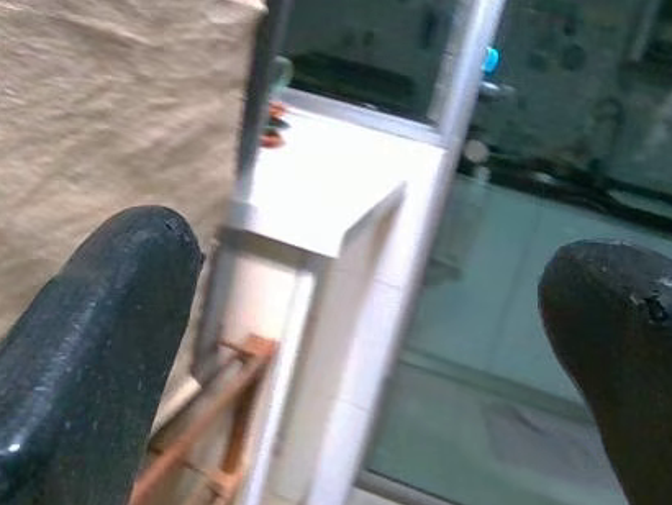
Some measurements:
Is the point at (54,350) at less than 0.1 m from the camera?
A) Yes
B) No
A
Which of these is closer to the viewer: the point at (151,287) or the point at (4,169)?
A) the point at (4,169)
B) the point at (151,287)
B
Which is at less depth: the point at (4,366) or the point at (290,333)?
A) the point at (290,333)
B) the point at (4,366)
B
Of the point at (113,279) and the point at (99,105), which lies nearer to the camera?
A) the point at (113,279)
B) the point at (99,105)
A
